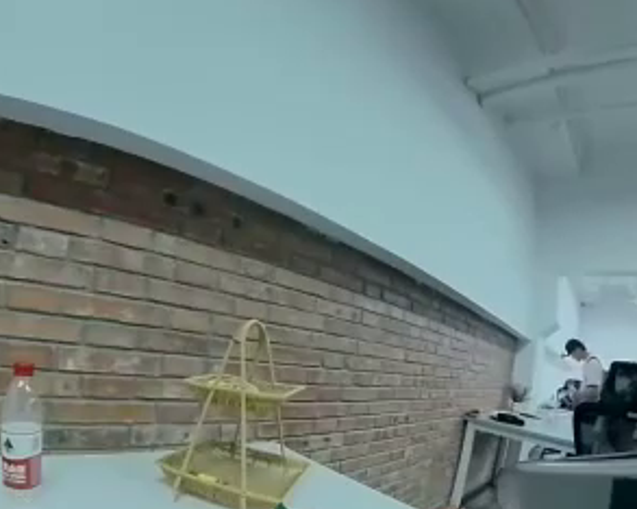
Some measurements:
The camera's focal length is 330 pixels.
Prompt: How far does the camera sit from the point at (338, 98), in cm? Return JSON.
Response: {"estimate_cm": 104.8}

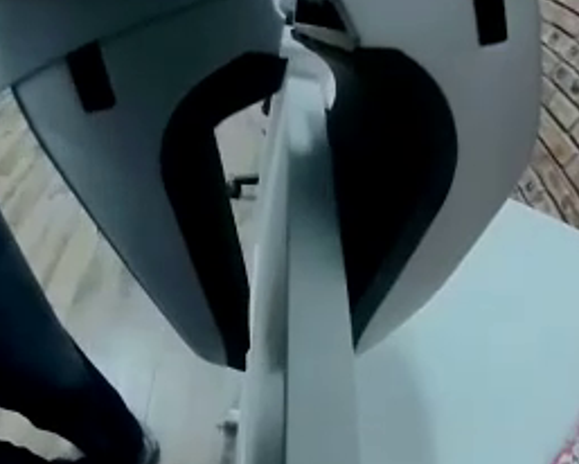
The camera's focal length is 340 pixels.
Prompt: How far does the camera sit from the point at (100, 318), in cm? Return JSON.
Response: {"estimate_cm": 84.5}

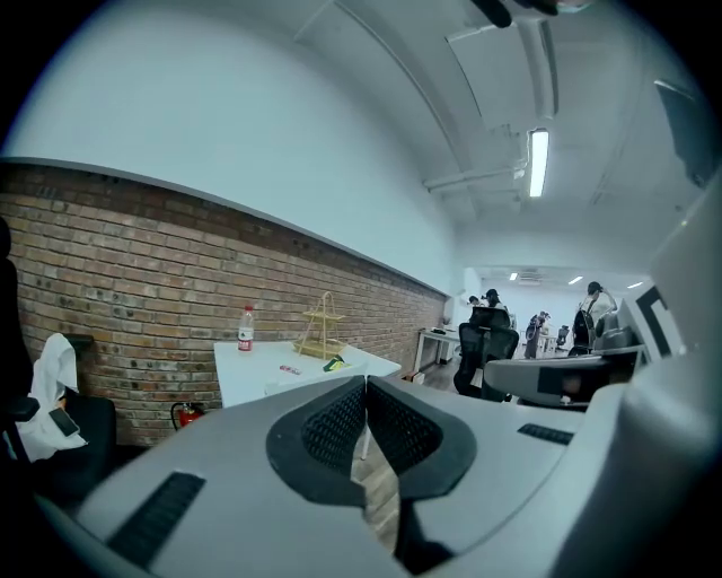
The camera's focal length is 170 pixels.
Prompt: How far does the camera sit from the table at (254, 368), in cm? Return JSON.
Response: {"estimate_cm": 55.8}

